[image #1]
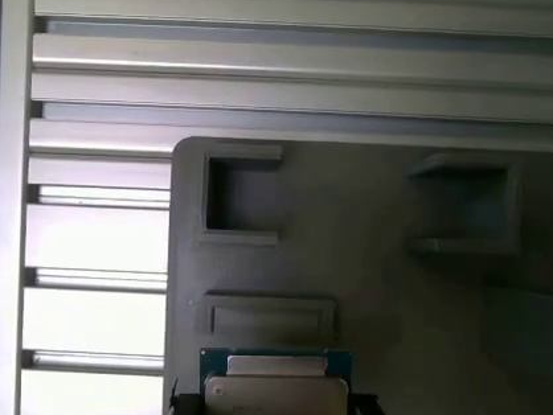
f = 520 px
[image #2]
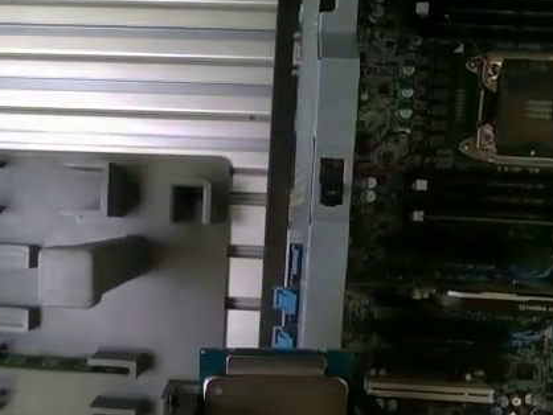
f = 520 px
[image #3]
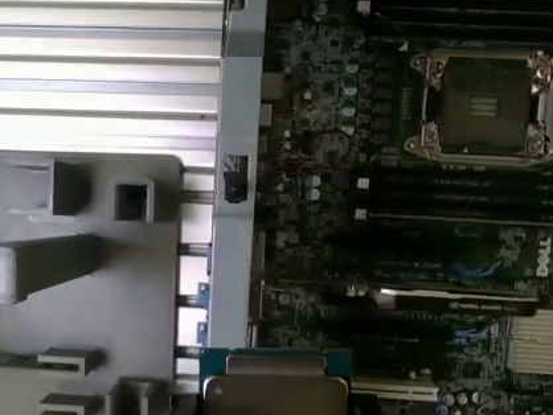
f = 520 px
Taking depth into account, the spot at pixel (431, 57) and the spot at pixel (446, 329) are 0.19 metres apart.
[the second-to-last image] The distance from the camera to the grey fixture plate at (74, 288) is 0.24 metres.
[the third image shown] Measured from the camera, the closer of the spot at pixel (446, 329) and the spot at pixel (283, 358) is the spot at pixel (283, 358).
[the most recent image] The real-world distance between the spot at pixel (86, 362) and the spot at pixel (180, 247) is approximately 0.11 metres.
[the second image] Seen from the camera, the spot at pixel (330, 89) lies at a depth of 0.22 metres.
